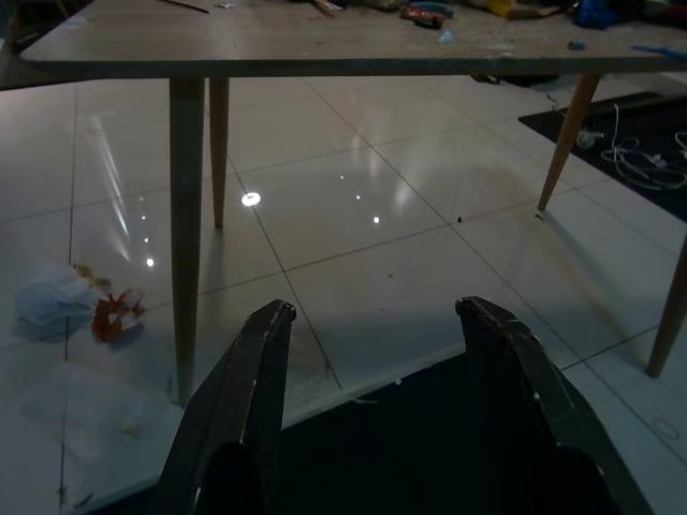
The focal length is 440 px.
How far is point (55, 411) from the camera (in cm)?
86.1
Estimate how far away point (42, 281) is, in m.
1.028
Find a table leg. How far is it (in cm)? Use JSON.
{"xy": [187, 91], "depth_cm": 52.3}
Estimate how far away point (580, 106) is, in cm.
109.8
